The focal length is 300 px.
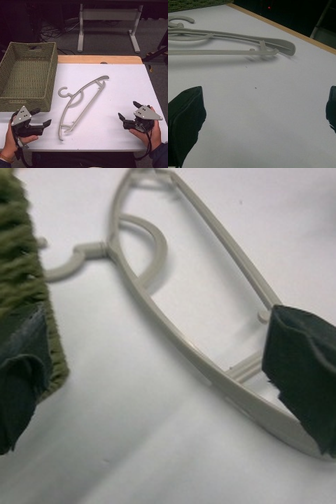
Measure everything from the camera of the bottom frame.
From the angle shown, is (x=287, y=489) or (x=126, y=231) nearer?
(x=287, y=489)

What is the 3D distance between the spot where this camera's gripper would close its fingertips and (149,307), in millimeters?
122

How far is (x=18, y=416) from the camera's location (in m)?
0.077

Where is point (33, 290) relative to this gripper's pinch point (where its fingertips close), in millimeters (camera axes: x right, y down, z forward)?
(-48, -14, 9)

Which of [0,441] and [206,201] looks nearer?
[0,441]

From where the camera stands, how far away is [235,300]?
0.247 metres

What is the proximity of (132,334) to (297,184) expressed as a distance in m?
0.379

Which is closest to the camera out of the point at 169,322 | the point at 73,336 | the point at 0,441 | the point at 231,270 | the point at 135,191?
the point at 0,441

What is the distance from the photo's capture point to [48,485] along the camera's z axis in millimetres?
136

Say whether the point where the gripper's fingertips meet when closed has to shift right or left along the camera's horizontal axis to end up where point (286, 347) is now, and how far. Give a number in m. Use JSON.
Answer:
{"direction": "right", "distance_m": 0.041}

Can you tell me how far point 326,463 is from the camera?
0.164 metres

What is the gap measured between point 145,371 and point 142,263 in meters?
0.116

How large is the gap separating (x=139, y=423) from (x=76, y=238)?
196 mm

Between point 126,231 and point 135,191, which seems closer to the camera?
point 126,231

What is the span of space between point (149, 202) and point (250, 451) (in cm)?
29.5

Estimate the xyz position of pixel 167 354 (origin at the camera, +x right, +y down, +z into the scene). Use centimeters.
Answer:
(-0.1, 1.2, 20.0)

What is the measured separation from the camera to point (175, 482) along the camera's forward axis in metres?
0.146

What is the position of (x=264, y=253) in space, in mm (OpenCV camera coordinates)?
(91, -78, 301)

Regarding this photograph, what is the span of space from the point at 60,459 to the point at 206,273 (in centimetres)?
18.8

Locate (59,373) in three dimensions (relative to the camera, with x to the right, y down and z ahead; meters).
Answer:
(-0.061, 0.021, 0.165)

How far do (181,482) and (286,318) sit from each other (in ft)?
0.314

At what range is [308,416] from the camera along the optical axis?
0.086 metres

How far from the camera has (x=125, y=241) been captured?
0.948 feet

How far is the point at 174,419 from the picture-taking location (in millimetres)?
169

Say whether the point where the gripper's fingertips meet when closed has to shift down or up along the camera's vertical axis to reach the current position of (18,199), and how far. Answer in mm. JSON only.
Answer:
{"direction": "up", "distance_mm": 40}

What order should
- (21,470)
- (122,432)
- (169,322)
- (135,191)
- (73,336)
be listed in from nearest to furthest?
(21,470), (122,432), (73,336), (169,322), (135,191)

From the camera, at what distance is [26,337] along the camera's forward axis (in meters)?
0.084
